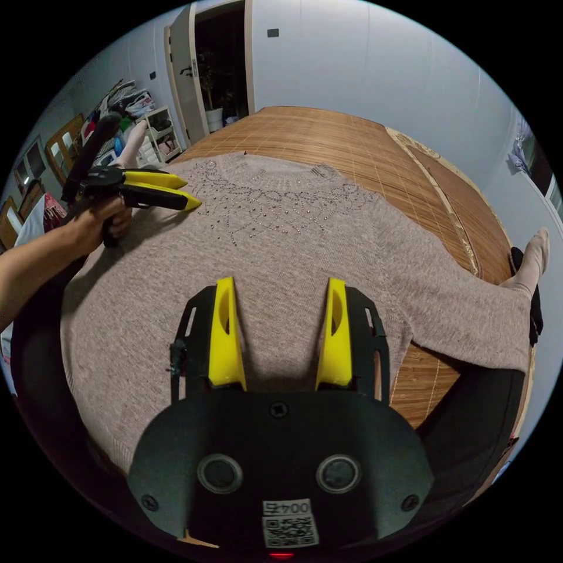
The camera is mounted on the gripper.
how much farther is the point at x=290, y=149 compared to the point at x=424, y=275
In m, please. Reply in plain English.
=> Roughly 0.158 meters.
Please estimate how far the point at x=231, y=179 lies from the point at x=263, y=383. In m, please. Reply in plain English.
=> Best guess: 0.326 meters.
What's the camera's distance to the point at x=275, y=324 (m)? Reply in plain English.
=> Close to 0.161 meters.
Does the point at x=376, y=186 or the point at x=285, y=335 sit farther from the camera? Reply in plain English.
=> I'd go with the point at x=376, y=186.
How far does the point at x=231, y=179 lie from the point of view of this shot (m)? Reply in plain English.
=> I'd estimate 0.261 meters.
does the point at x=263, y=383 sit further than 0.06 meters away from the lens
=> yes
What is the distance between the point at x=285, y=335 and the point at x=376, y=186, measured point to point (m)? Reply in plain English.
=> The distance is about 0.341 meters.
